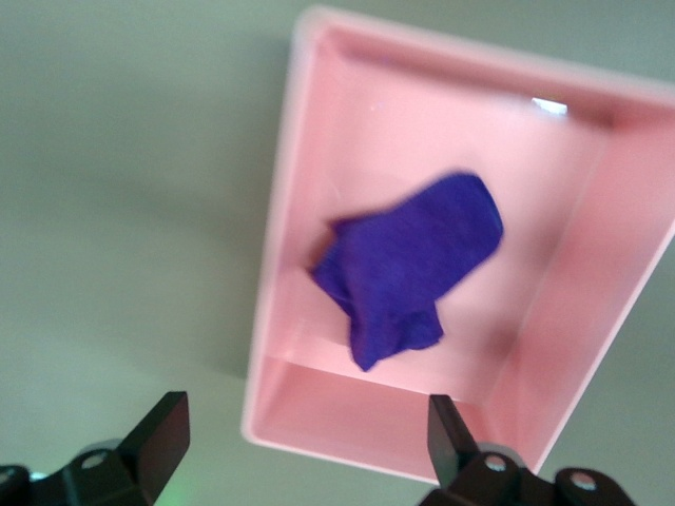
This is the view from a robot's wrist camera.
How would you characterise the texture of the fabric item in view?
The fabric appears soft and slightly fuzzy, with a matte finish.
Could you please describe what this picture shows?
The picture shows a folded purple-blue cloth lying inside a pink rectangular bin, with two black gripper fingers visible along the lower edge.
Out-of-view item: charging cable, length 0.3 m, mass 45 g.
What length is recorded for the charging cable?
The recorded length of the charging cable is 0.3 m.
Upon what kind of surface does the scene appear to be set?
The scene is set on a smooth, pale green surface.
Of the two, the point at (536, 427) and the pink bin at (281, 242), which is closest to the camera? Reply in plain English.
The pink bin at (281, 242) is in front.
